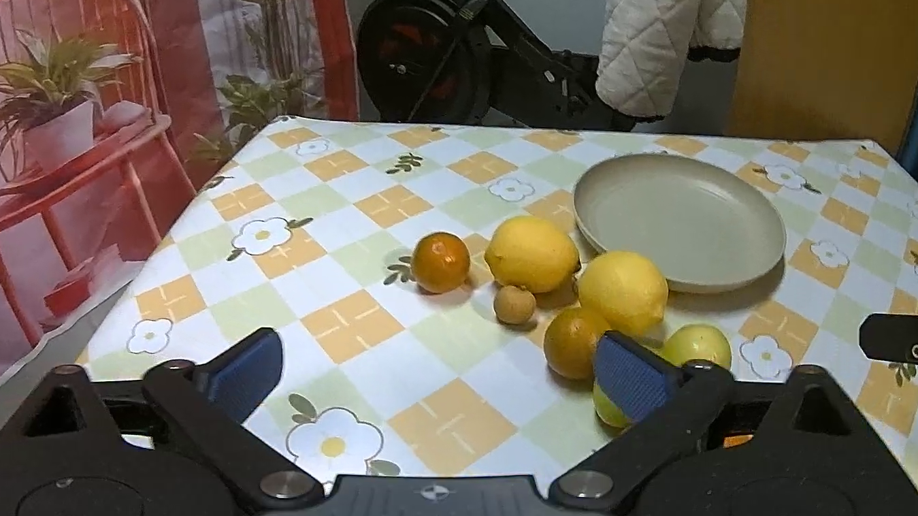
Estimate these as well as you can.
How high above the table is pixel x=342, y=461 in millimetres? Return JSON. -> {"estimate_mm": 0}
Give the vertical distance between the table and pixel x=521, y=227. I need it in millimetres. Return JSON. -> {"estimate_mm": 51}
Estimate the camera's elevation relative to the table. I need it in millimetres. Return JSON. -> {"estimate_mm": 261}
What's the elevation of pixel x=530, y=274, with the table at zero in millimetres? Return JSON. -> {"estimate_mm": 30}
